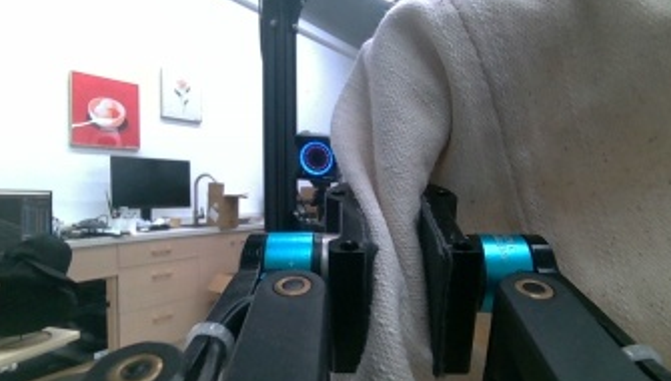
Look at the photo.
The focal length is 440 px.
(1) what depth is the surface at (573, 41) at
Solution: The surface at (573, 41) sits 12.4 centimeters from the camera.
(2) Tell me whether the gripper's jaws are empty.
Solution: No, they're holding cloth.
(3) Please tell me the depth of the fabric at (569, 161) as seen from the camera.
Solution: Along the camera's viewing axis, the fabric at (569, 161) is 12.7 centimeters out.
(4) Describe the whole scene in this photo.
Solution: A black robotic gripper with bright blue cylindrical parts is pinching a fold of beige cloth that fills much of the right side. Behind it is a white-walled room with a long counter with wooden drawers, monitors, a cardboard box and a faucet. Two pictures hang on the wall, one of them mostly red.
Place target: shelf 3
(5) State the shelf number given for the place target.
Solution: Shelf 3
